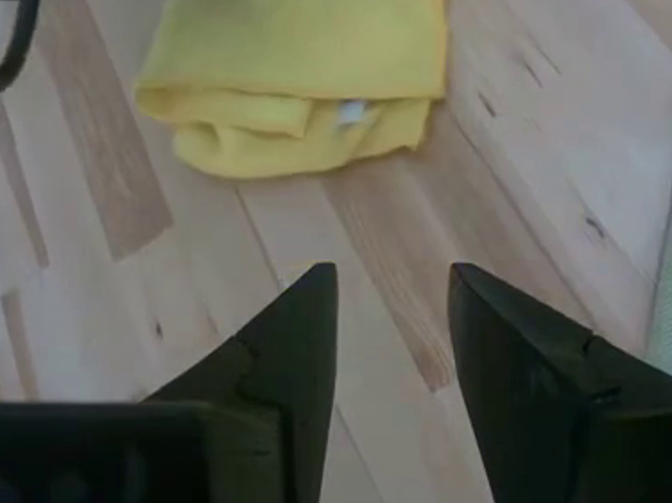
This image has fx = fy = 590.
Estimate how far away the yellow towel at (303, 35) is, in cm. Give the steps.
Real size ≈ 17.6 cm
Endpoints: (144, 66), (443, 8)
Size in the image = √((443 - 144)² + (66 - 8)²) = 305 px
Distance from the camera = focal length · real size / size in the image = 590 · 17.6 / 305 = 34.0 cm
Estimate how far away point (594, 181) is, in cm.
26.5
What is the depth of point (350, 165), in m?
0.308
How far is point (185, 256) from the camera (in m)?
0.330
